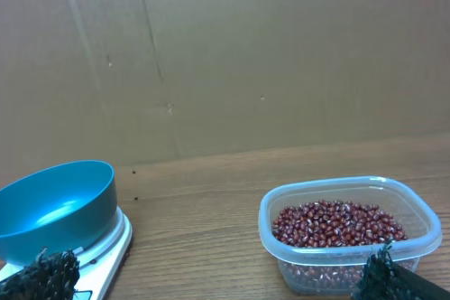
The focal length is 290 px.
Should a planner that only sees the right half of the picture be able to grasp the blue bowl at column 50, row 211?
no
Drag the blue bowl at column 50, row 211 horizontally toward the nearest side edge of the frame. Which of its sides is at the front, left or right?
left
